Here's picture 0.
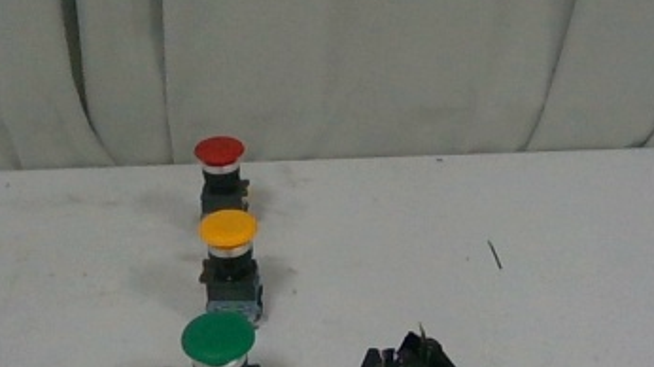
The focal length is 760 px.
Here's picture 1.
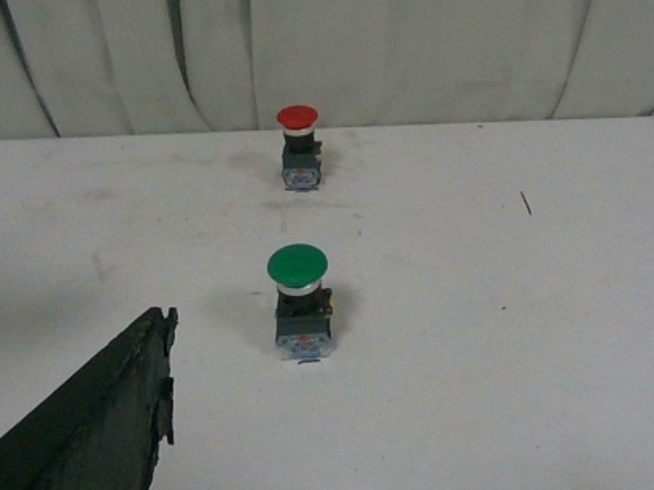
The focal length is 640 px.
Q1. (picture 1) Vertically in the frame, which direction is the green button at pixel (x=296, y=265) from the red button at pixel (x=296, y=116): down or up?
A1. down

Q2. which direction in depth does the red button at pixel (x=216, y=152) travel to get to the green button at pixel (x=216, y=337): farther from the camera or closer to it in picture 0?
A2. closer

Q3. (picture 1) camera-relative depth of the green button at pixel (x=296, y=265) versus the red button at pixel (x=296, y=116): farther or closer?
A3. closer

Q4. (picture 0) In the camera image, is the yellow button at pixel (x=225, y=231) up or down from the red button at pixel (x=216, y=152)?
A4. down

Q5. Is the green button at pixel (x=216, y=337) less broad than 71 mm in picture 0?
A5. yes

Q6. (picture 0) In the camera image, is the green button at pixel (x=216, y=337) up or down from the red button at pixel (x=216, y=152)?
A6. down

